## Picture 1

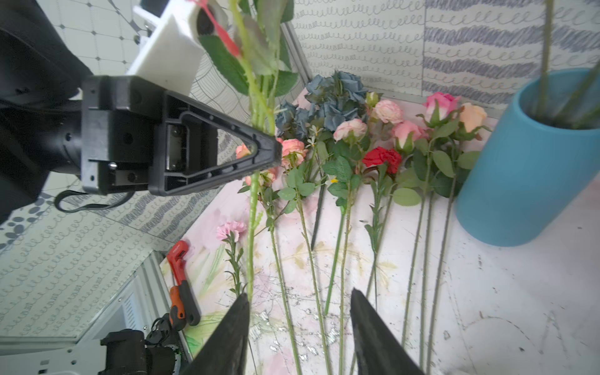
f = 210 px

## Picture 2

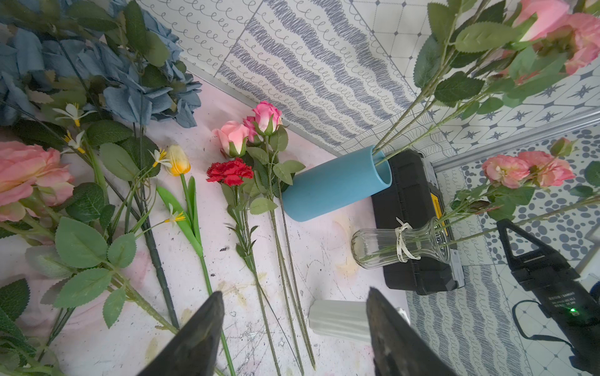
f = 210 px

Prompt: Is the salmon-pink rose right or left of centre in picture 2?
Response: left

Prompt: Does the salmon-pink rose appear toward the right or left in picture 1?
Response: right

